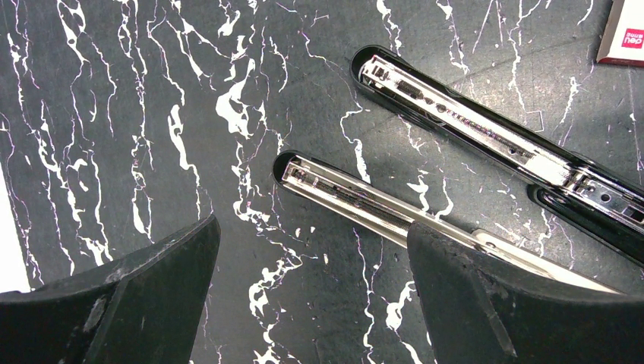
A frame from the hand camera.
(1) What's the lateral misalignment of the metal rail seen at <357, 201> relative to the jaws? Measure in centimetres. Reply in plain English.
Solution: The lateral offset of the metal rail seen at <357, 201> from the gripper fingertips is 3.1 cm to the right.
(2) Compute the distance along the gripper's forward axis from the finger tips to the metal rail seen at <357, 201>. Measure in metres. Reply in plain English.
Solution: The fingertips would draw even with the metal rail seen at <357, 201> after a forward move of 0.054 m.
